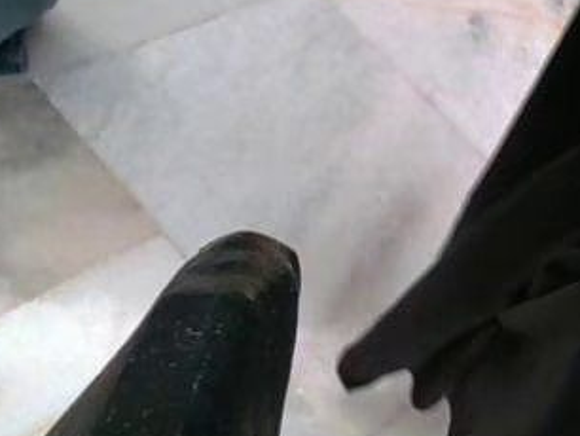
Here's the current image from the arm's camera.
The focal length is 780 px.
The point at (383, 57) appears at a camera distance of 33.1 in.
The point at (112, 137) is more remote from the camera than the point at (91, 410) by 29.5 in.
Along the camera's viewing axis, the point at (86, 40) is 33.8 in out.
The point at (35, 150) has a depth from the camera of 32.0 in.
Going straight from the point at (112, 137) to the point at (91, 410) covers 30.4 in.
